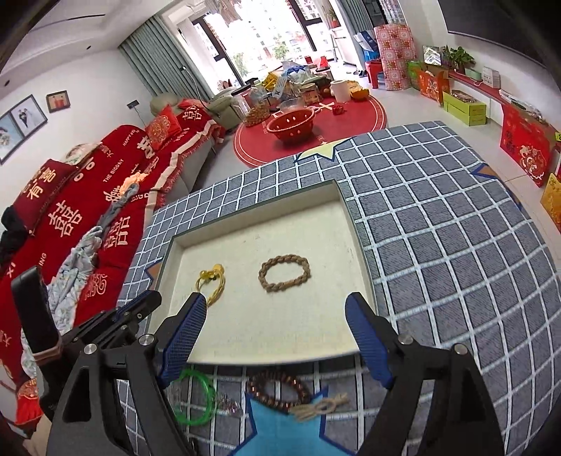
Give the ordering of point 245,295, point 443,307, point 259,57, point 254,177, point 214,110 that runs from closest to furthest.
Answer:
point 443,307, point 245,295, point 254,177, point 214,110, point 259,57

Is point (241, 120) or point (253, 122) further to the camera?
point (241, 120)

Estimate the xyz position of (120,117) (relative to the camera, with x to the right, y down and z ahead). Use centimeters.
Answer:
(-189.6, -149.5, 181.8)

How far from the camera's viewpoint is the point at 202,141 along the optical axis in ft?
5.662

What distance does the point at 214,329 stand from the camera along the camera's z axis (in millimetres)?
243

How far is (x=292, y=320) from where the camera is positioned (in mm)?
214

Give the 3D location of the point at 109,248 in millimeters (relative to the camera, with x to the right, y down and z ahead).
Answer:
(-839, 44, 859)

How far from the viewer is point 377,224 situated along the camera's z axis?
0.790 ft

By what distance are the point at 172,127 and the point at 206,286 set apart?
80.65 inches

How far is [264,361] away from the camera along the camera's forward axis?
167 millimetres

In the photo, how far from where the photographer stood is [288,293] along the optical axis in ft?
0.771

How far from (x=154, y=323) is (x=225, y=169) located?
171.2cm

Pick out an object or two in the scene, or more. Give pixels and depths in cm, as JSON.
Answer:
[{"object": "tray", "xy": [304, 234], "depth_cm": 27.7}]

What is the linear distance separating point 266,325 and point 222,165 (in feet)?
6.182

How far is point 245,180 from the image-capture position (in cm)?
43.2

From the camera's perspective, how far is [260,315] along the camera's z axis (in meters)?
0.232

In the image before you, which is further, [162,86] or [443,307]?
[162,86]

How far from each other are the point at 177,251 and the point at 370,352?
1.158 feet
